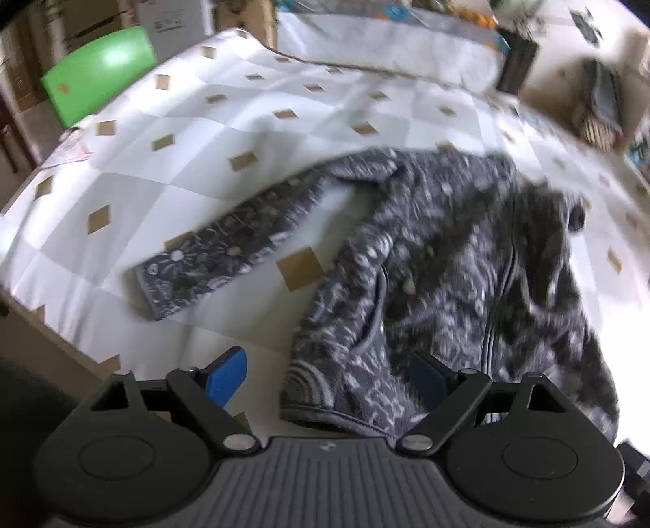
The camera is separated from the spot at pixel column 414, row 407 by 0.216 m.
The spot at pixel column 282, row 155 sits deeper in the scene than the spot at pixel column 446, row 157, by 0.072 m.
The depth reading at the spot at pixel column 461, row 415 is 0.069 m.
